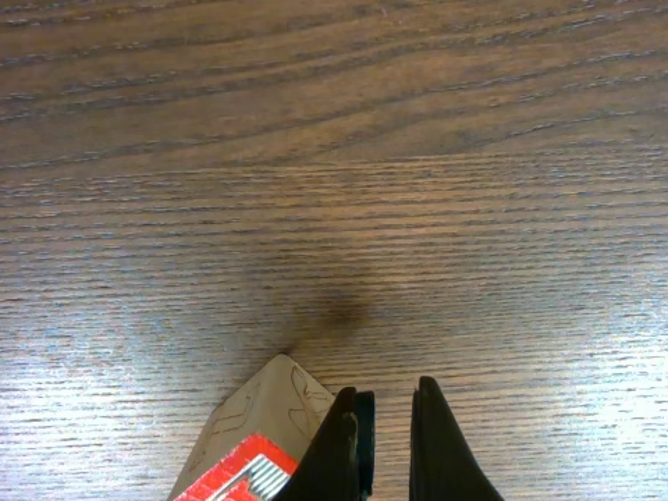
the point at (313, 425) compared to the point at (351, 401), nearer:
the point at (351, 401)
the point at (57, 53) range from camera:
101 millimetres
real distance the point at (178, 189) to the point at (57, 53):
37 millimetres
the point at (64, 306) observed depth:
119 millimetres
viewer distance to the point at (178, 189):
107 millimetres
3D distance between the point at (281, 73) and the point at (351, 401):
69 millimetres
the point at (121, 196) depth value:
109 millimetres
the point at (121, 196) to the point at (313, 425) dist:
69 millimetres
